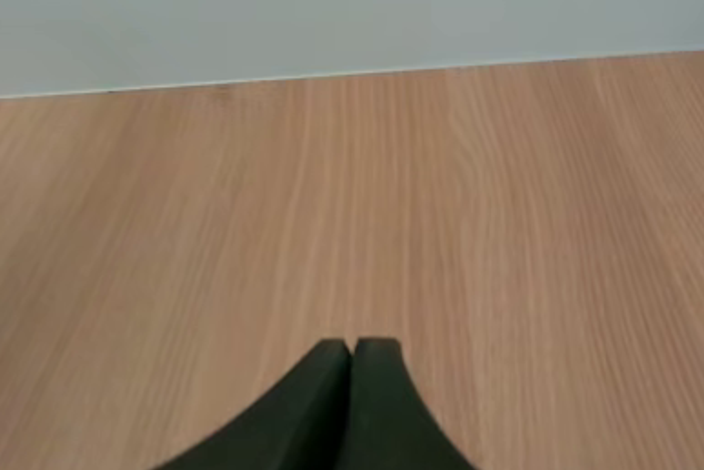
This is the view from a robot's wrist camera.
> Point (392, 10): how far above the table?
1.5 inches.
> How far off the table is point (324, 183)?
0.0 inches.
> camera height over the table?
8.4 inches.
